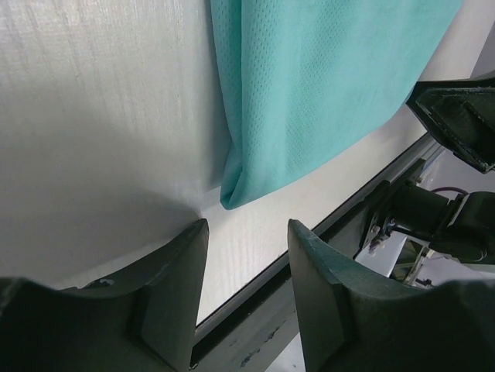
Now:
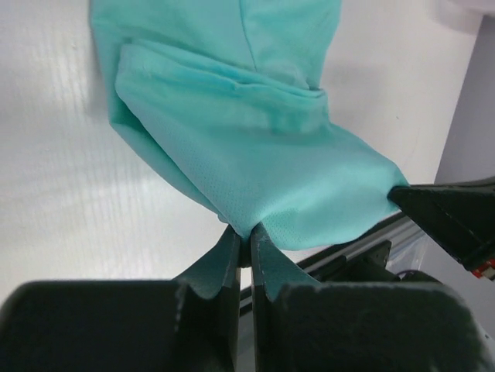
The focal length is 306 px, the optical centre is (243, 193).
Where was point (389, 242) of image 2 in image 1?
[423, 160]
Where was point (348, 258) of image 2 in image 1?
[391, 182]
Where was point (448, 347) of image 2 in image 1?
on the gripper
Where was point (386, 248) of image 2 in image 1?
[420, 168]
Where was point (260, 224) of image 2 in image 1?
moved
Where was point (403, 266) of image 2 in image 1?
[424, 185]
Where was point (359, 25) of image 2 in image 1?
out of view
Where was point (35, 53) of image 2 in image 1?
out of view
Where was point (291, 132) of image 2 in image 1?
out of view
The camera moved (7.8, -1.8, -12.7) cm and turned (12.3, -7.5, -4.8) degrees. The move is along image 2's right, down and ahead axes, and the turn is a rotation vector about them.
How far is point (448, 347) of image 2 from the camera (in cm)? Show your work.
Same point in image 1: it moves with the camera, so can't triangulate
Depth ≈ 2.9 cm
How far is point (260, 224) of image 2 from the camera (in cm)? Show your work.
Same point in image 1: it moved, so can't triangulate
Depth ≈ 13.8 cm
